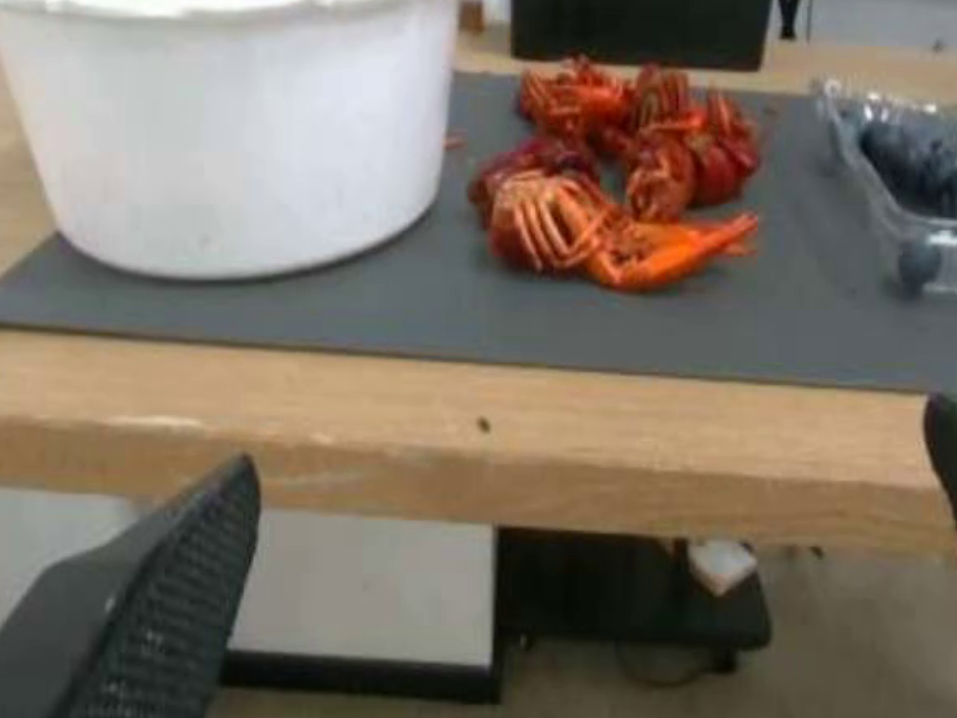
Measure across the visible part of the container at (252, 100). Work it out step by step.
Real span: about 18.5 cm
Opposite edges: (15, 100), (447, 100)
Span in pixels = 447 - 15 = 432 px
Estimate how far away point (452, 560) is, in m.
1.15
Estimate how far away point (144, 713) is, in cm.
8.3
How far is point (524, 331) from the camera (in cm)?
33.3
